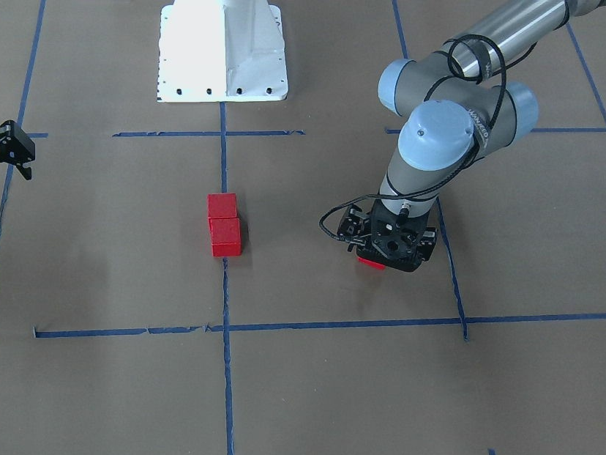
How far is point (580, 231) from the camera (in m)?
0.94
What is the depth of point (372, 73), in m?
1.08
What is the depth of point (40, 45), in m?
1.07
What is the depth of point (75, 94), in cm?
102.0
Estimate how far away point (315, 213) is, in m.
0.93
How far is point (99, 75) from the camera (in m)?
1.04
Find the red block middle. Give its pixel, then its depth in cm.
(226, 234), 84.8 cm
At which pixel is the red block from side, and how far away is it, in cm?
(219, 205), 87.2 cm
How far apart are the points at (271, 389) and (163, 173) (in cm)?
45.0
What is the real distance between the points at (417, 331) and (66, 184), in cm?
68.0
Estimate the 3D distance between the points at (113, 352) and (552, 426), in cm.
70.2
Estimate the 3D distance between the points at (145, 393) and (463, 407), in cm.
50.2
